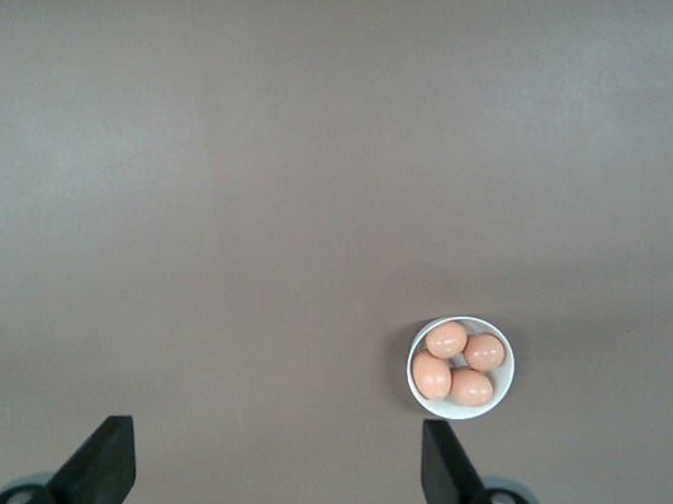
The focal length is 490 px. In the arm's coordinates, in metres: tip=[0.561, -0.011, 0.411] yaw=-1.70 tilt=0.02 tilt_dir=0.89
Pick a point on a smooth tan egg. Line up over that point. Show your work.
Smooth tan egg: at (431, 375)
Going straight down, the gripper lands at: (309, 266)
Gap right in the image ≈ 0.134 m
Gap up in the image ≈ -0.117 m
Image right, in the arm's axes = (cos(yaw), sin(yaw)) = (cos(-1.70), sin(-1.70)) = (-0.129, -0.992)
Image up, in the arm's axes = (-sin(yaw), cos(yaw)) = (0.992, -0.129)
Move = gap right × image right + gap up × image up = 0.134 × (-0.129, -0.992) + (-0.117) × (0.992, -0.129) = (-0.133, -0.118) m
Target = tip + move = (0.561, -0.011) + (-0.133, -0.118) = (0.428, -0.129) m
Length of the move = √((-0.133)² + (-0.118)²) = 0.178 m
Lined up before the move (within 0.02 m)? 0.178 ≥ 0.02, so no
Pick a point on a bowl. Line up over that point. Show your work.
Bowl: at (445, 408)
Going straight down, the gripper lands at: (309, 266)
Gap right in the image ≈ 0.150 m
Gap up in the image ≈ -0.156 m
Image right, in the arm's axes = (cos(yaw), sin(yaw)) = (cos(-1.70), sin(-1.70)) = (-0.129, -0.992)
Image up, in the arm's axes = (-sin(yaw), cos(yaw)) = (0.992, -0.129)
Move = gap right × image right + gap up × image up = 0.150 × (-0.129, -0.992) + (-0.156) × (0.992, -0.129) = (-0.174, -0.129) m
Target = tip + move = (0.561, -0.011) + (-0.174, -0.129) = (0.387, -0.140) m
Length of the move = √((-0.174)² + (-0.129)²) = 0.217 m
Lined up before the move (within 0.02 m)? 0.217 ≥ 0.02, so no
